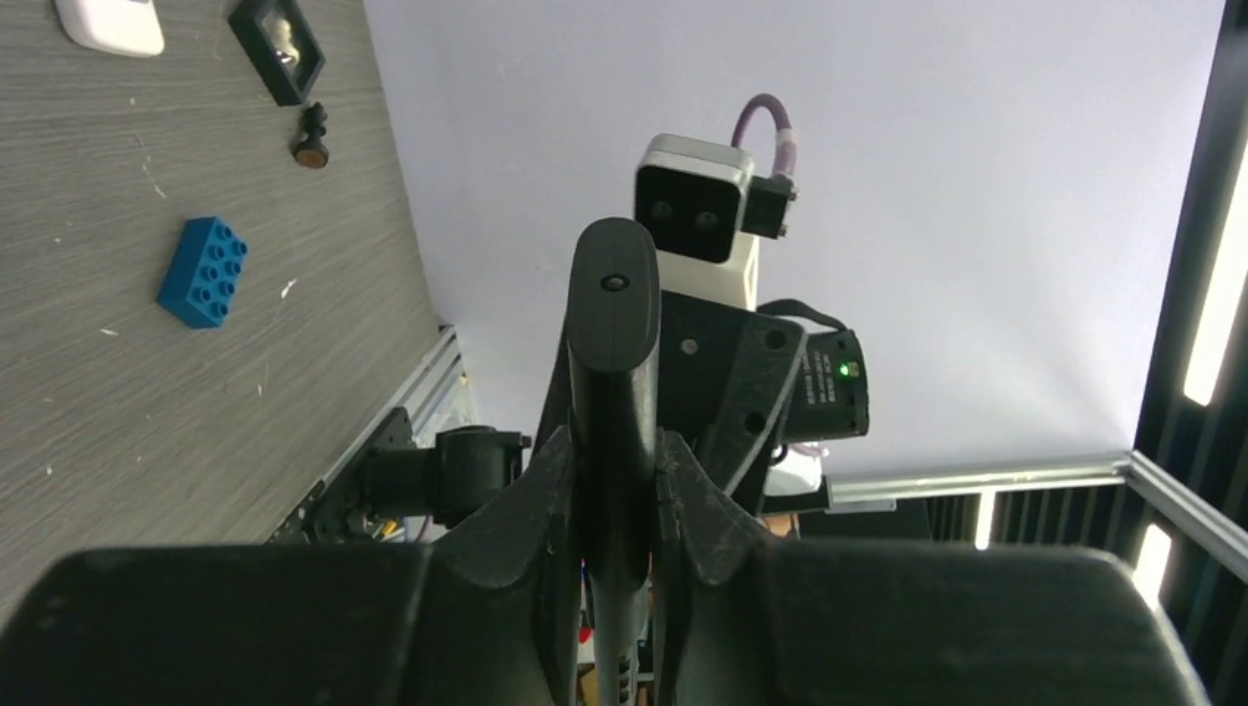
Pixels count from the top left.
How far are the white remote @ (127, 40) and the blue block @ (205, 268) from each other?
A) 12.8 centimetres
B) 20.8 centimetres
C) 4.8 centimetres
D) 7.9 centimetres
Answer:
A
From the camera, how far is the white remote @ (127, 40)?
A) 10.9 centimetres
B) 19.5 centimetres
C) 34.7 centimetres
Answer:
C
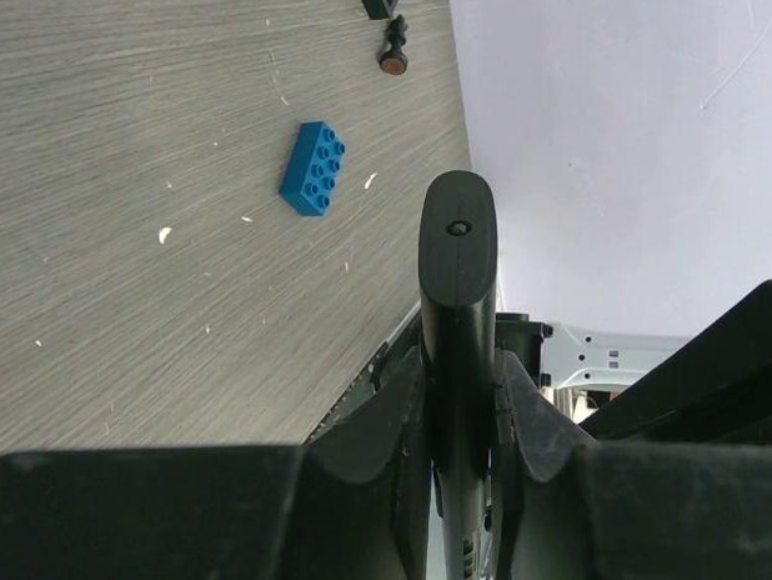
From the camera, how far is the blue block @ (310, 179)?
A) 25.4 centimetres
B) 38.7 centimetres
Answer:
B
